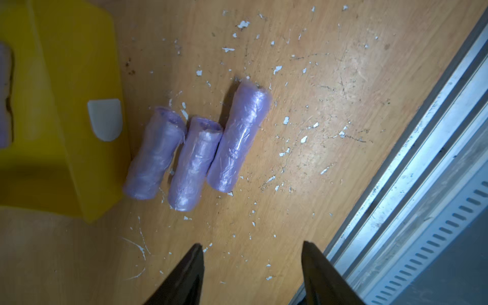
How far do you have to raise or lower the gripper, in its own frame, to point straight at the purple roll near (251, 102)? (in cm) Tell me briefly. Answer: Move 5.8 cm up.
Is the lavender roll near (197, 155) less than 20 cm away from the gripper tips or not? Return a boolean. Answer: True
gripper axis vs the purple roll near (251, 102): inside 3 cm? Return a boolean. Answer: False
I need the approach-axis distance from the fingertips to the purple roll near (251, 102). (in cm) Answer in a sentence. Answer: The approach-axis offset between the TCP and the purple roll near (251, 102) is 9.2 cm.
